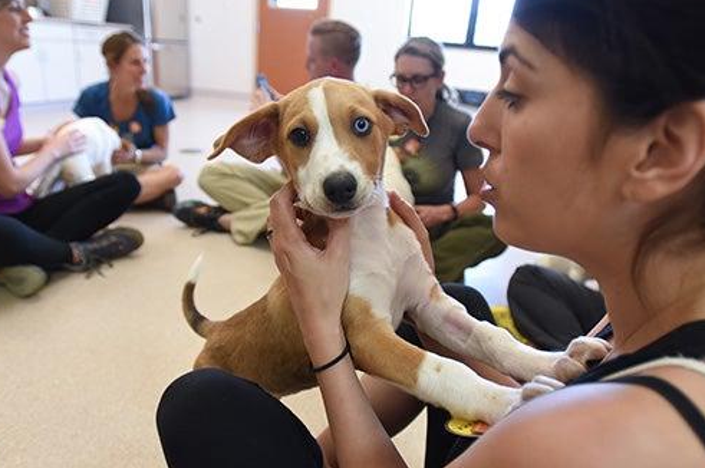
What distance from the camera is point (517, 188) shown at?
2.27 feet

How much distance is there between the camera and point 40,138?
3098 millimetres

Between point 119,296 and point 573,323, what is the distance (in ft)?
6.57

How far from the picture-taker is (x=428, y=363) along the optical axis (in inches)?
41.4

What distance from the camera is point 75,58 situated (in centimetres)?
779

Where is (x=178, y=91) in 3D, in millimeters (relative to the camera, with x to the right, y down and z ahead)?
(-3239, -2650, 10101)

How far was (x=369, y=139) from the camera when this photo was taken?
130cm

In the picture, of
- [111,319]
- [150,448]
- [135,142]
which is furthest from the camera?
[135,142]

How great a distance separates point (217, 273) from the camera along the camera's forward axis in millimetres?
2891

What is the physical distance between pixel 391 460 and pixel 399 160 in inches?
83.8

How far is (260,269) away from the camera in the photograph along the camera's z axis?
9.80ft

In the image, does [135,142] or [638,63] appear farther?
[135,142]

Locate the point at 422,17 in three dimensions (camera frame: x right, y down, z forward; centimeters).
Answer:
(116, -359, 922)

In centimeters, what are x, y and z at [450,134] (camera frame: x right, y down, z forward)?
(48, -49, 274)

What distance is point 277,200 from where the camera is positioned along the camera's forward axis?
1.25 m

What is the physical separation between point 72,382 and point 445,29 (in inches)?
342

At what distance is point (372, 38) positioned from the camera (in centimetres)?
930

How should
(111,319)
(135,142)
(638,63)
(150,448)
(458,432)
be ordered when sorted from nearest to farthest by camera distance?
(638,63)
(458,432)
(150,448)
(111,319)
(135,142)

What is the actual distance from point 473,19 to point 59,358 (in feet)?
28.1

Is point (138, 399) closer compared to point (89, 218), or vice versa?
point (138, 399)

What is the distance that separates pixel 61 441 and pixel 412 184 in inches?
75.2

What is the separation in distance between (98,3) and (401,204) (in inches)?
329
